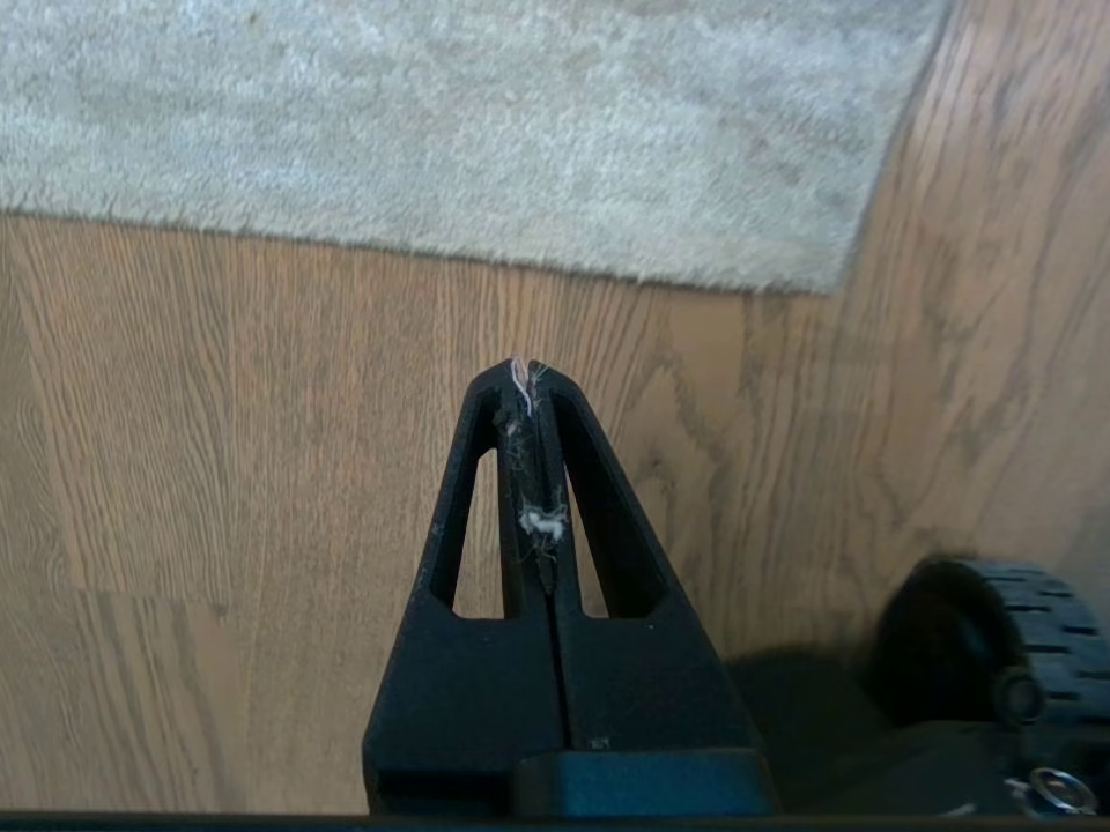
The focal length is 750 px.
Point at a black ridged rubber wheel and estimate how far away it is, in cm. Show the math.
Pixel: (993, 648)
Endpoints: (876, 641), (1104, 640)
Apparent size = √((1104 - 876)² + (641 - 640)²) = 228 px
Real size ≈ 14.1 cm
Distance = focal length · real size / apparent size = 750 · 14.1 / 228 = 46.4 cm
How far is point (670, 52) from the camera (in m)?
0.380
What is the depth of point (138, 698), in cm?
62.4
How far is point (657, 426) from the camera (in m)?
0.492
